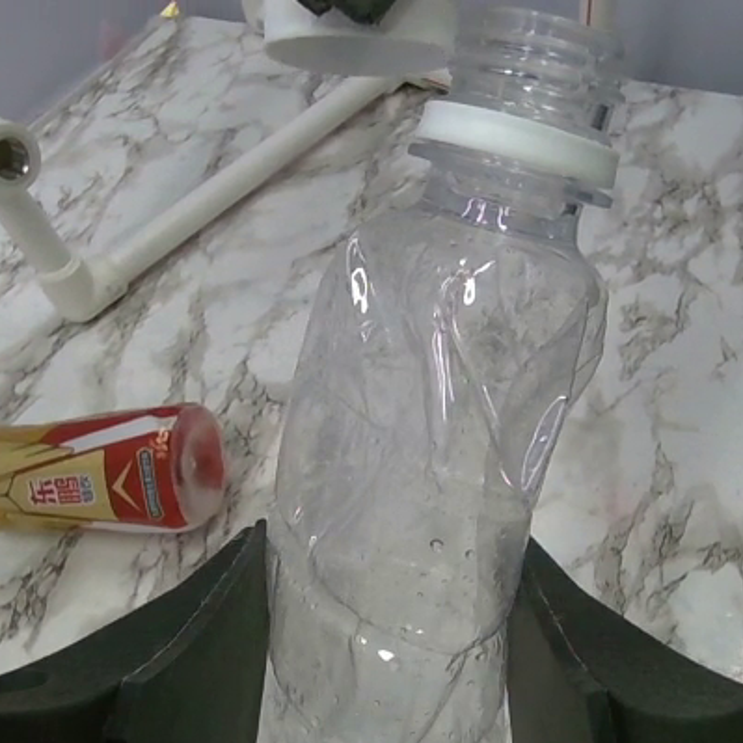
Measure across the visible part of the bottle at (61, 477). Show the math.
Physical size ≈ 5.6 cm
Endpoints: (55, 423), (67, 527)
Size in pixels = √((67 − 55)² + (527 − 423)²) = 105 px
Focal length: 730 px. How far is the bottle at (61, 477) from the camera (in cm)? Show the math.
Depth = focal length × physical size / size in pixels = 730 × 5.6 / 105 = 38.9 cm
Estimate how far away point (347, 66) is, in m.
0.114
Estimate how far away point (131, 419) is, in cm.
37.9
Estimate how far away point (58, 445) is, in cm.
37.9
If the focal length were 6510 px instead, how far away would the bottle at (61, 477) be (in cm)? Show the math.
Depth = focal length × physical size / size in pixels = 6510 × 5.6 / 105 = 347.2 cm
